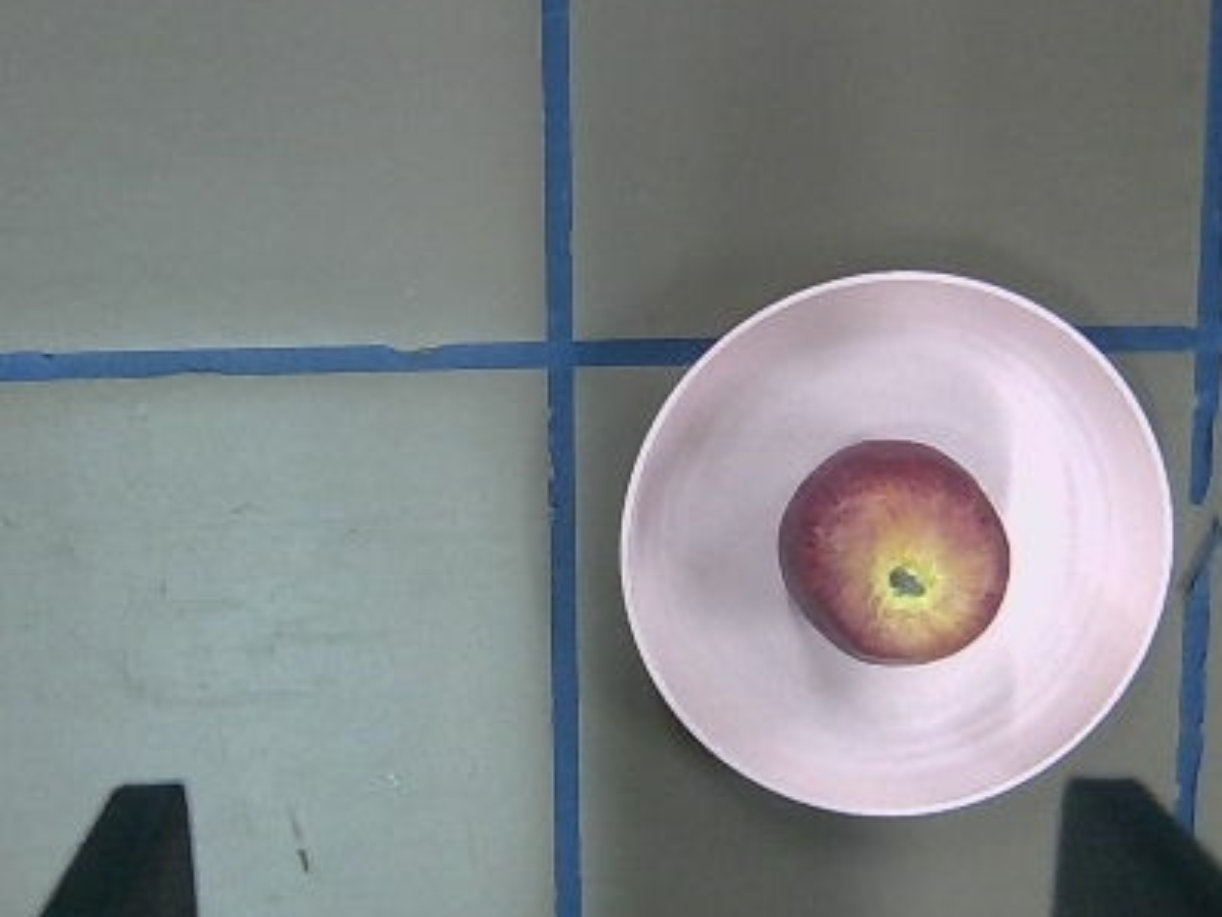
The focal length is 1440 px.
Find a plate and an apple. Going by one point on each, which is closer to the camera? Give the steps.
Plate: pixel (946, 361), depth ~ 51.9 cm
Apple: pixel (894, 536), depth ~ 46.4 cm
Compare the depths: 46.4 < 51.9
Answer: apple
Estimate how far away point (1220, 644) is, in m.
0.544
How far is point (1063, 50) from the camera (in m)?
0.512
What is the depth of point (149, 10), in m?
0.508
